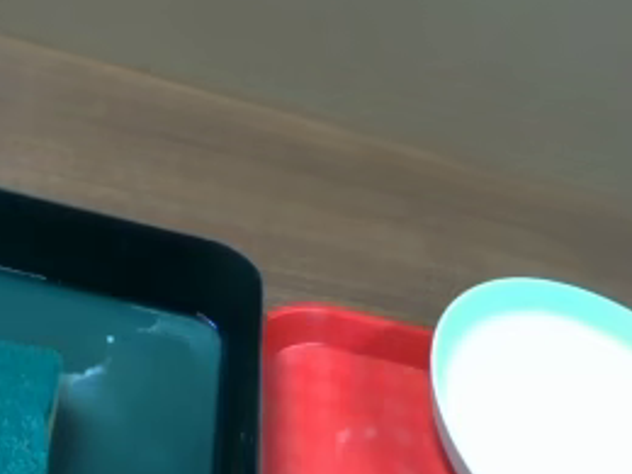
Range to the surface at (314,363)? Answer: 0.380m
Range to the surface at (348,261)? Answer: 0.473m
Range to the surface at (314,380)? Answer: 0.371m
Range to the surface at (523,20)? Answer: 0.596m
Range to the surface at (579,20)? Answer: 0.597m
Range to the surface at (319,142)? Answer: 0.598m
